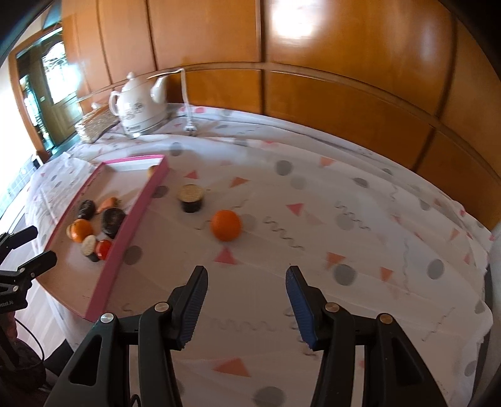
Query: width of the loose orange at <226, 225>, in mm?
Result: Maybe 40 mm.
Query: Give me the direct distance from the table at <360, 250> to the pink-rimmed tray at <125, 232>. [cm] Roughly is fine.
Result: Straight line: 33 cm.
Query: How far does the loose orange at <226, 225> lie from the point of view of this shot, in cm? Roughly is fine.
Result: It's about 23 cm away.
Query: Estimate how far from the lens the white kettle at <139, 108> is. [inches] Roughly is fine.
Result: Close to 16 in.
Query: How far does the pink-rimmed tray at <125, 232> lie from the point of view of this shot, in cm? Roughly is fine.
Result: Close to 23 cm.
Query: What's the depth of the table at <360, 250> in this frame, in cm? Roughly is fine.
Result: 23 cm, roughly.
